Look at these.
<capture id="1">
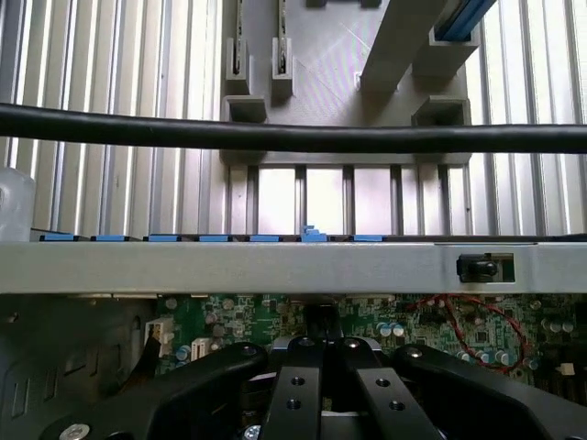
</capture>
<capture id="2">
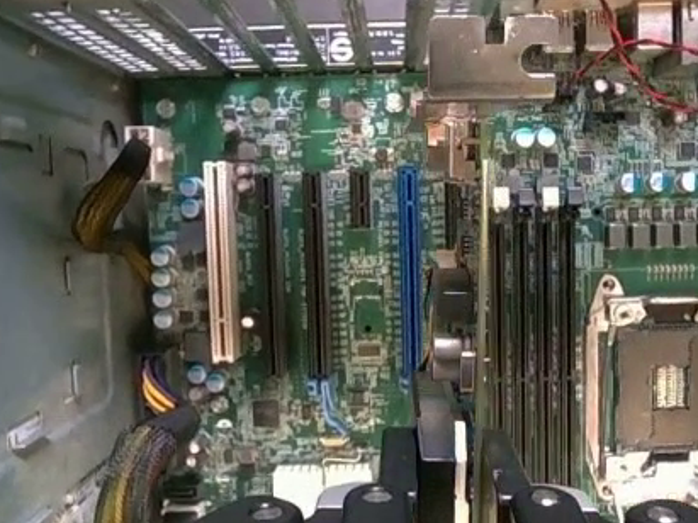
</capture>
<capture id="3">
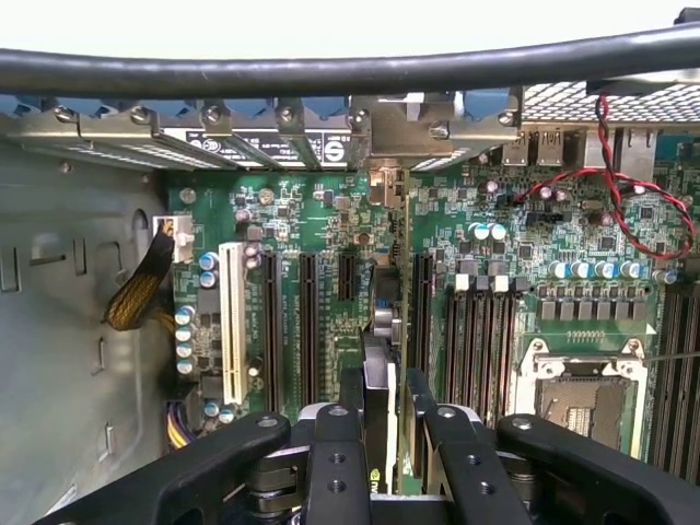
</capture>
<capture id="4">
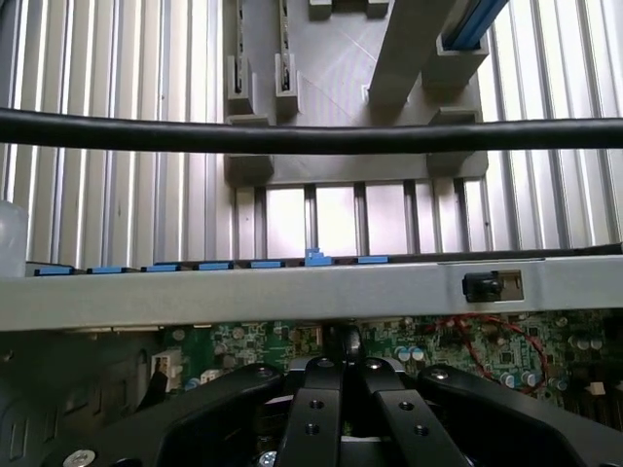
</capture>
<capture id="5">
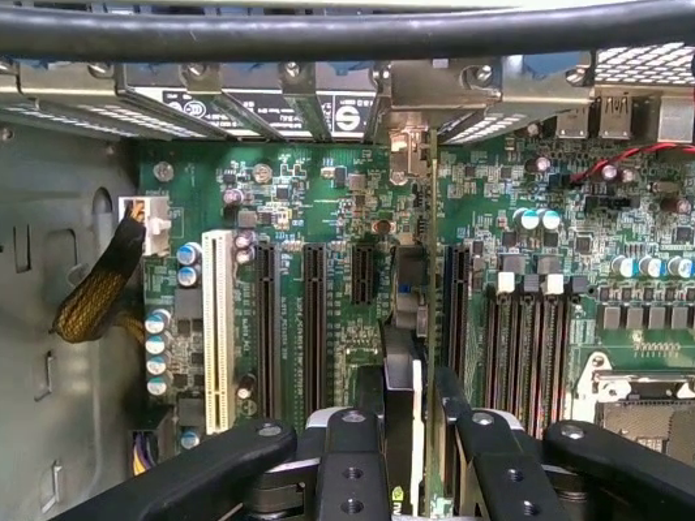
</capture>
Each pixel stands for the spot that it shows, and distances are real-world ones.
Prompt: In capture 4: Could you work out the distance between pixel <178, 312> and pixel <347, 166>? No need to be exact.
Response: ~8in

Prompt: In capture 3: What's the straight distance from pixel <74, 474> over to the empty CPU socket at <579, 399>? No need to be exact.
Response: ~10in

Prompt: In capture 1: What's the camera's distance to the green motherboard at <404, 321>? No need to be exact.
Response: ~10in

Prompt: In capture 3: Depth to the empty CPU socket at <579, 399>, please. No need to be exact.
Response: ~10in

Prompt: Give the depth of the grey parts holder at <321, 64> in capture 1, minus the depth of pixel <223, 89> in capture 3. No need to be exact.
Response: 9in

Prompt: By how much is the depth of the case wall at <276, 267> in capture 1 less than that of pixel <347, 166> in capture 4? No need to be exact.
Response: 7in

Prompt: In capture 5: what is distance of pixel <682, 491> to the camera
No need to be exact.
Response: ~3in

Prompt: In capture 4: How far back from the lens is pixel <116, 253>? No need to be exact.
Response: ~11in

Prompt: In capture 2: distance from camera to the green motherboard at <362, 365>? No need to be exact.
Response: ~12in

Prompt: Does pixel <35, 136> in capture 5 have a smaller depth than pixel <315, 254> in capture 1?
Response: nope

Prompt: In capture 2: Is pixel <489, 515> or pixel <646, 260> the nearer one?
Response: pixel <489, 515>

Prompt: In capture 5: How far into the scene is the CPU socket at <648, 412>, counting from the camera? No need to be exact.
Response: ~9in

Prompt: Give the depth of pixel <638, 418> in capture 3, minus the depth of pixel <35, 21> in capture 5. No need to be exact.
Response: 7in

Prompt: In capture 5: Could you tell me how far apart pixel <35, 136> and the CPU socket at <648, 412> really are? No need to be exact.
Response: ~11in

